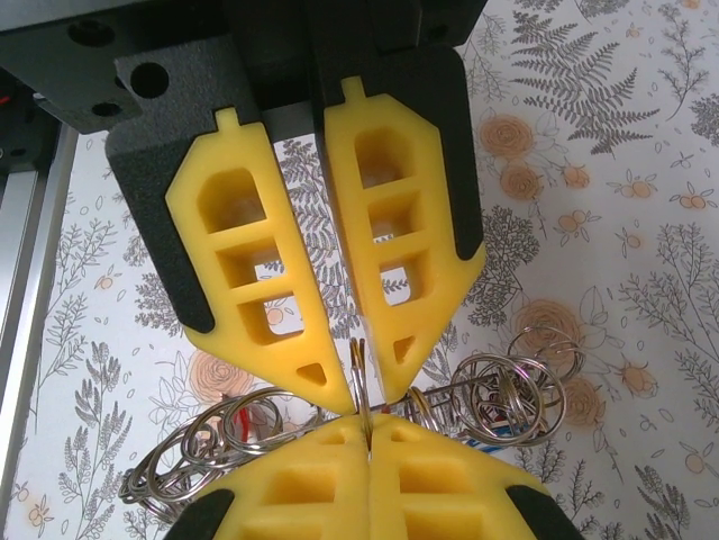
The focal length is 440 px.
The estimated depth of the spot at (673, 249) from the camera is 28.2 cm.
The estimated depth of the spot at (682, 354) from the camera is 25.5 cm.
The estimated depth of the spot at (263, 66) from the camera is 8.9 cm.
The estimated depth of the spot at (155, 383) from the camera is 25.6 cm.
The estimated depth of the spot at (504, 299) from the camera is 27.1 cm.
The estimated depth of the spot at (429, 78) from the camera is 8.4 cm.
